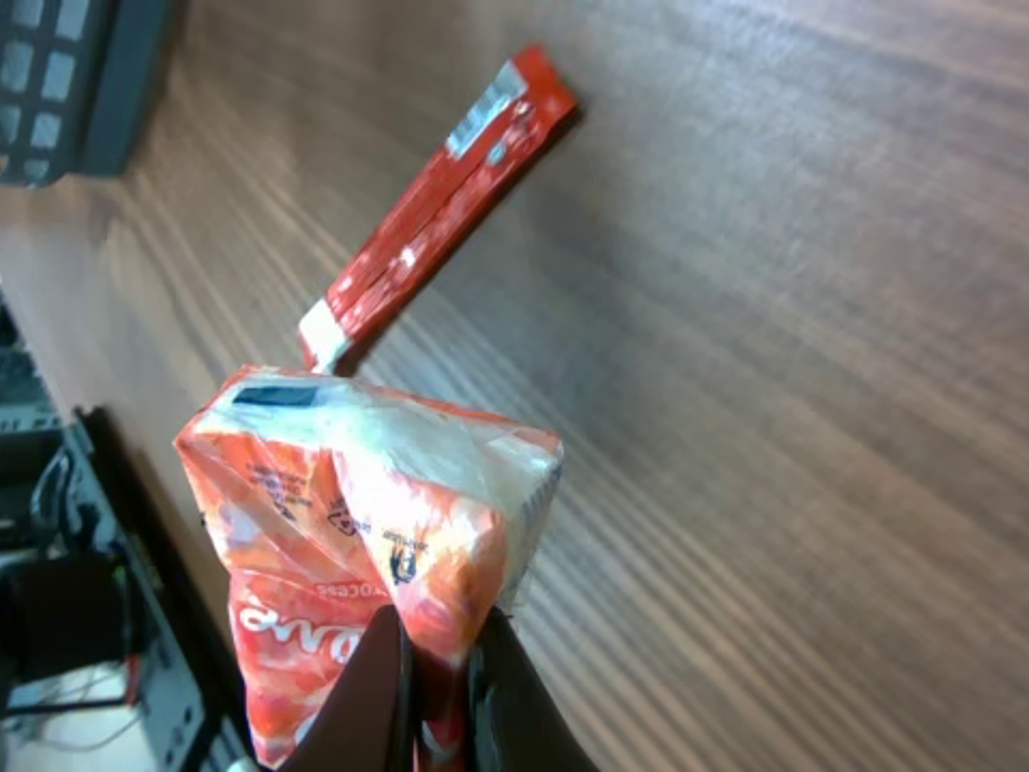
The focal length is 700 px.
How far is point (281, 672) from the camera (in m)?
0.11
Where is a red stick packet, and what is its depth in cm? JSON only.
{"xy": [500, 138], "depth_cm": 23.5}
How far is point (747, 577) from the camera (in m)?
0.18
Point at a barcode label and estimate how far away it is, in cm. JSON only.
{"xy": [509, 86], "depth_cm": 23.5}
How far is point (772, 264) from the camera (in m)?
0.18
